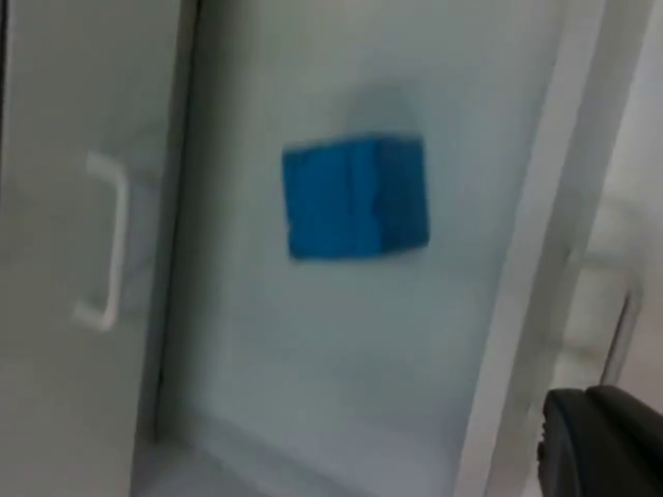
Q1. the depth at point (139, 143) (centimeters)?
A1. About 29.4 centimeters.

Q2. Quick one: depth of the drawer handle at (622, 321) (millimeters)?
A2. About 264 millimeters.

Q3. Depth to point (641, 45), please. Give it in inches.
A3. About 10.0 inches.

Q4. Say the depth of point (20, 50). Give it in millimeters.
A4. About 244 millimeters.

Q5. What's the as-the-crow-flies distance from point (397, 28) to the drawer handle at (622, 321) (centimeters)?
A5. About 18.0 centimeters.

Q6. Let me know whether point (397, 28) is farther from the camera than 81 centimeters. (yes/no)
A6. No.

